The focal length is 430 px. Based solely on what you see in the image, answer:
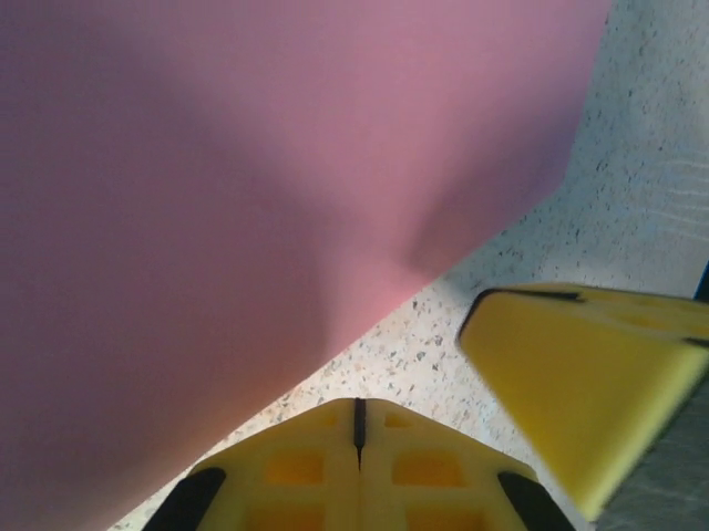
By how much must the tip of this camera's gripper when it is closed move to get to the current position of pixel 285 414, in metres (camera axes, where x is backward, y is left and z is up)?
(-0.016, 0.019, -0.004)

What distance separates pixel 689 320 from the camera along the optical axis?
0.088m

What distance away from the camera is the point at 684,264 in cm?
39.1

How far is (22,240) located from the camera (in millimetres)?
61

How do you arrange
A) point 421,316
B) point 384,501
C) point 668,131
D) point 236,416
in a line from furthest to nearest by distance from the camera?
point 668,131 → point 421,316 → point 236,416 → point 384,501

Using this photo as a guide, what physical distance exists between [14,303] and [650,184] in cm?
30.4

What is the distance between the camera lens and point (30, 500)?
0.071 metres

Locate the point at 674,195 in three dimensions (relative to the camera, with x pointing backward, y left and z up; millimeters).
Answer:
(-297, -222, 48)

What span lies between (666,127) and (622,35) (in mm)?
100

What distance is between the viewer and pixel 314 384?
0.371 feet

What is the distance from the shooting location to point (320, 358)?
0.110m

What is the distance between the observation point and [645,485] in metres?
0.071

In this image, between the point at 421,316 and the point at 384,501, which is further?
the point at 421,316

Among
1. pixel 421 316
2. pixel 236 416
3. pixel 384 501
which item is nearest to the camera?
pixel 384 501

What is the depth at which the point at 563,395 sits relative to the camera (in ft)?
0.254

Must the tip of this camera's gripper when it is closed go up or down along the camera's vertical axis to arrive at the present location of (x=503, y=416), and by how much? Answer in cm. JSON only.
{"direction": "down", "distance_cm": 3.9}

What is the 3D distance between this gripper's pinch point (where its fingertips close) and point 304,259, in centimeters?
3.8

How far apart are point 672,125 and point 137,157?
0.965 ft

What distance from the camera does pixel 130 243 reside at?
0.072 meters

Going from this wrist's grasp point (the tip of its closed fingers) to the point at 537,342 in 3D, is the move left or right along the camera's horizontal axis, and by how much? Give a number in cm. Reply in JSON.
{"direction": "right", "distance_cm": 3.4}

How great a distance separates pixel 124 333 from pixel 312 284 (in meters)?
0.041

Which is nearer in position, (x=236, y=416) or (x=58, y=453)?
(x=58, y=453)

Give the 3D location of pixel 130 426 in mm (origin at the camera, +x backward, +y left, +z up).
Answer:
(-80, 42, -30)

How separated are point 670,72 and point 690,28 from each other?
0.025m

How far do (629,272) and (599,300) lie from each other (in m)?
0.224

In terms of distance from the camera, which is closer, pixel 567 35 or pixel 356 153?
pixel 356 153

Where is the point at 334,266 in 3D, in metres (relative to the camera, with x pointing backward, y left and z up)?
(-0.104, 0.005, 0.000)
